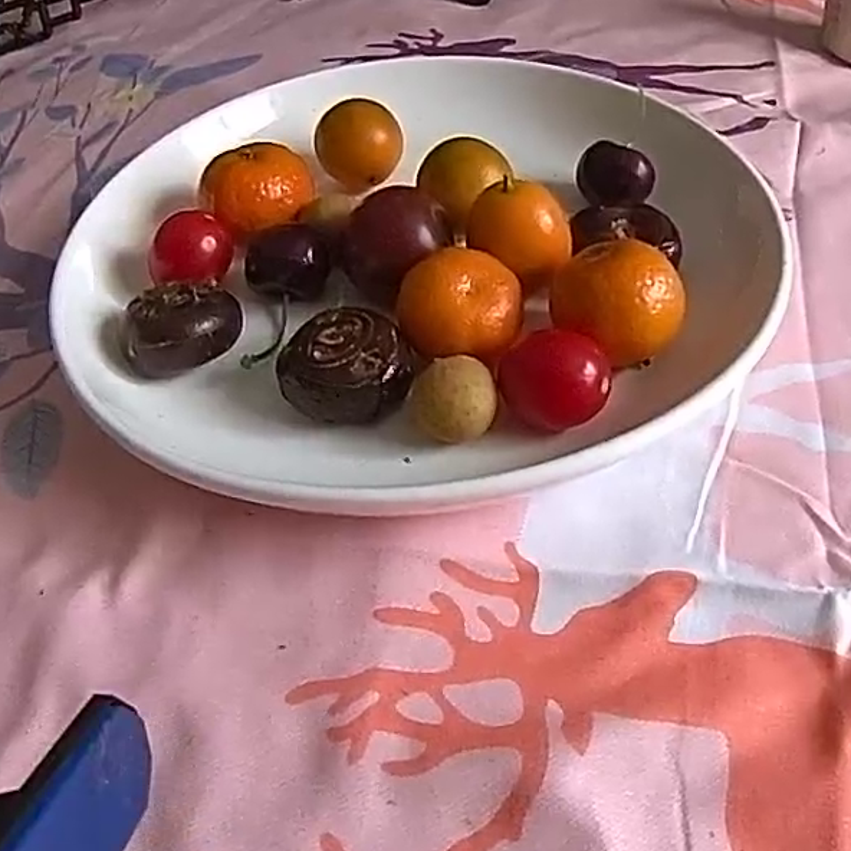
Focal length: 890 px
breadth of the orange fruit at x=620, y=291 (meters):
0.039
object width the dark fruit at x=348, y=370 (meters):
0.042
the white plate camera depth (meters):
0.260
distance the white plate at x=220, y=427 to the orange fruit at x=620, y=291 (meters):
0.128
